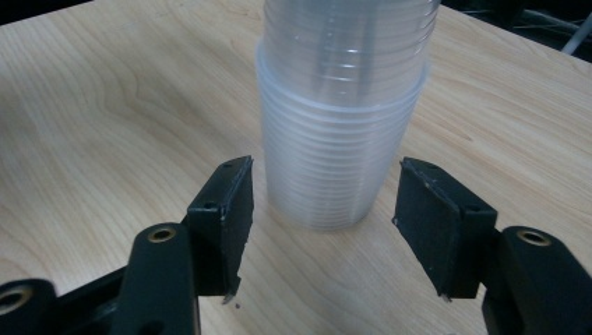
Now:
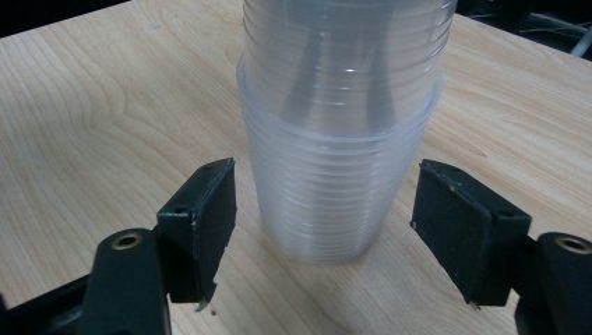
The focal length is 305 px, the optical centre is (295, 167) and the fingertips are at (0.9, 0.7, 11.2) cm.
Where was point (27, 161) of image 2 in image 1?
[48, 138]
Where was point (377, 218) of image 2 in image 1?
[372, 187]
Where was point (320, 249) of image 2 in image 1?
[321, 215]
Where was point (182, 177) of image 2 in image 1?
[194, 156]
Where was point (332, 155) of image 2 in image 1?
[335, 123]
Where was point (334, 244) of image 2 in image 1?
[333, 211]
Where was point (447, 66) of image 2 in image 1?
[438, 57]
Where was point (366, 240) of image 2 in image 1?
[362, 209]
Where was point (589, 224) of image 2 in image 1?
[560, 200]
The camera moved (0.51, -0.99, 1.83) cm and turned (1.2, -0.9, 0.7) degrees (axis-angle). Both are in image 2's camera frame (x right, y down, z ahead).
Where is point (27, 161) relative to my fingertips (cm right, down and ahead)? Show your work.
Match in image 1: (48, 138)
Lens distortion: small
With the camera's turn undone = (48, 138) rotated by (-1.2, 0.9, -0.7) degrees = (56, 148)
Parallax in x = 56 - 27 = 29 px
Pixels from centre = 56 - 295 = -239 px
Depth = (focal length * move right - pixels from centre * move ahead) / parallax = (305 * 0.51 - (-239) * 1.83) / 29 = (155.55 - (-437.37)) / 29 = 592.92 / 29 = 20.4 cm
Right of the camera: about -18.2 cm
Down from the camera: about -0.4 cm
Offset = (right, down, depth) - fingertips = (-18.2, -0.4, 20.4) - (0.9, 0.7, 11.2) = (-19.1, -1.1, 9.2) cm
Between the fingers? no
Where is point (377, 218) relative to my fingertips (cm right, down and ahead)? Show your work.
Match in image 1: (372, 187)
Lens distortion: small
With the camera's turn undone = (372, 187) rotated by (-1.2, 0.9, -0.7) degrees = (378, 193)
Parallax in y = 193 - 218 = -25 px
Pixels from centre = 193 - 167 = 26 px
Depth = (focal length * move down - pixels from centre * move ahead) / parallax = (305 * (-0.99) - 26 * 1.83) / (-25) = (-301.95 - 47.58) / (-25) = -349.53 / (-25) = 14.0 cm
Right of the camera = (x - centre x) * depth / focal length = (377 - 295) * 14.0 / 305 = 3.8 cm
Down from the camera = (y - centre y) * depth / focal length = (218 - 167) * 14.0 / 305 = 2.3 cm
Offset = (right, down, depth) - fingertips = (3.8, 2.3, 14.0) - (0.9, 0.7, 11.2) = (2.9, 1.6, 2.8) cm
Between the fingers? no
